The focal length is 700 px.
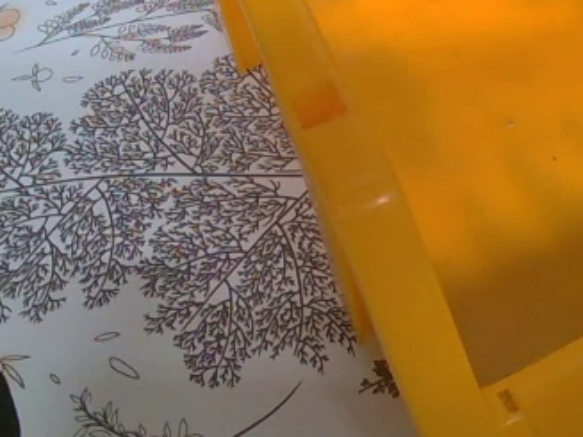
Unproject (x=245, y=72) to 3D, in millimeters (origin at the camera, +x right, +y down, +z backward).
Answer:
(-14, -45, -211)

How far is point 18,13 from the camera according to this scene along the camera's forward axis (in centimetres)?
24.4

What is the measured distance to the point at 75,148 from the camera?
0.21 m

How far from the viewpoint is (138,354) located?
0.553ft

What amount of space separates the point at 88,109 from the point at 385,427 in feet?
0.42

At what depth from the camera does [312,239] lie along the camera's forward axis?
0.18m

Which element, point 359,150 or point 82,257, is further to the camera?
point 82,257

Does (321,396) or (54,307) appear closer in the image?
(321,396)

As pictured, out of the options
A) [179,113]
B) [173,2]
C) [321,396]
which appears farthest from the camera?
[173,2]

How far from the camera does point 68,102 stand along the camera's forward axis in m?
0.22

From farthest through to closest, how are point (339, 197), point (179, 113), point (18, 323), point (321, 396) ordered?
1. point (179, 113)
2. point (18, 323)
3. point (321, 396)
4. point (339, 197)

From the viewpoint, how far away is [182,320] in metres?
0.17

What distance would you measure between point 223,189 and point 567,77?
100mm

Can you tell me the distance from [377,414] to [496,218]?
5.5 cm

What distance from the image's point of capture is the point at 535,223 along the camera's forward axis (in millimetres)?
166

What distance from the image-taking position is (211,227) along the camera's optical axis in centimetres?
18.3

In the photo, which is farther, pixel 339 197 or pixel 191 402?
pixel 191 402

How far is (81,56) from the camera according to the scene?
22.7cm

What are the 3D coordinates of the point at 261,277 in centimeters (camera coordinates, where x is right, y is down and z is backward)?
(-0.7, 1.4, -17.3)

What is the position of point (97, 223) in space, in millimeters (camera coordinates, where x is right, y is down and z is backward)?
(-52, 1, -191)

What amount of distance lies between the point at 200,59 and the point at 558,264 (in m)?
0.12

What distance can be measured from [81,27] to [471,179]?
0.14 metres

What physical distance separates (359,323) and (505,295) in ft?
0.11
